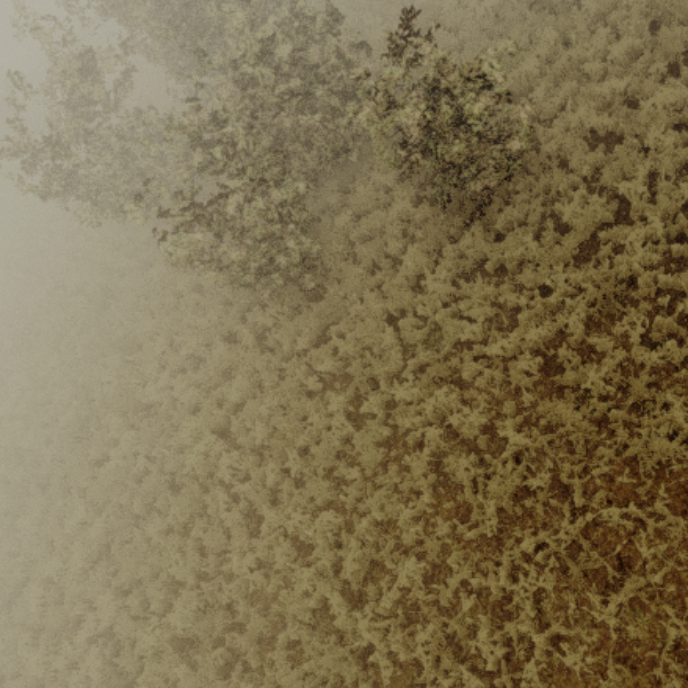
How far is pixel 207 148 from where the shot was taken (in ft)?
34.6

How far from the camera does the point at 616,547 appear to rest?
21.7 feet

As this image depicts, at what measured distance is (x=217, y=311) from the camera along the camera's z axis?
44.6 feet

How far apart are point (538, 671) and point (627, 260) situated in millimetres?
6446

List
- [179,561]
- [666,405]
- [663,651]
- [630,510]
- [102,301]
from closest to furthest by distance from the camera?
1. [663,651]
2. [630,510]
3. [666,405]
4. [179,561]
5. [102,301]

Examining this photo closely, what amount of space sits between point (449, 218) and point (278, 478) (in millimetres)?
6527

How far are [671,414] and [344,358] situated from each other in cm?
627

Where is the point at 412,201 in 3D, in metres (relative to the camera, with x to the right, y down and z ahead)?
(1.66, -3.36, 11.76)

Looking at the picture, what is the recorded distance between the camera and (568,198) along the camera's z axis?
31.1 feet

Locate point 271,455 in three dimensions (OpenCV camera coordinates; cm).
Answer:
(-151, 240, 1091)

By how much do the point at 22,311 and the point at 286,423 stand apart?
15.4m

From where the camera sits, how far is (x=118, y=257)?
17.8m

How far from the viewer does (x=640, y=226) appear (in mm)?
8321

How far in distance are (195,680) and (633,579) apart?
24.7 feet

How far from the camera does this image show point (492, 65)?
6899 millimetres

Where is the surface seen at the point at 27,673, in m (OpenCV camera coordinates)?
(-6.76, 7.09, 11.31)

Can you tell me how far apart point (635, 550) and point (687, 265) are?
4.60m

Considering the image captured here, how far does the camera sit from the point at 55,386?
16680mm

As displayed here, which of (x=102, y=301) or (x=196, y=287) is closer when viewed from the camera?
(x=196, y=287)

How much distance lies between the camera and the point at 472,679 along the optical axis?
670cm

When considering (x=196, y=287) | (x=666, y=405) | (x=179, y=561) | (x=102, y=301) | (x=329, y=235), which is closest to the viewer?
(x=666, y=405)

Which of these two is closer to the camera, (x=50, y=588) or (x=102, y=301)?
(x=50, y=588)

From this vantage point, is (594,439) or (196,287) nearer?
(594,439)
